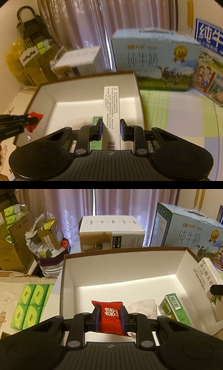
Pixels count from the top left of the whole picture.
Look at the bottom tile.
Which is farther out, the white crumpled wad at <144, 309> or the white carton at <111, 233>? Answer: white carton
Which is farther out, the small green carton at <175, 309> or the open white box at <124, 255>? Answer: open white box
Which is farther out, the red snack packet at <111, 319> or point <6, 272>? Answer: point <6, 272>
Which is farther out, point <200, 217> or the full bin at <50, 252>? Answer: full bin at <50, 252>
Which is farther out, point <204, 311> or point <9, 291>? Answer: point <9, 291>
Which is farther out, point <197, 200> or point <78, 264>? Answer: point <197, 200>
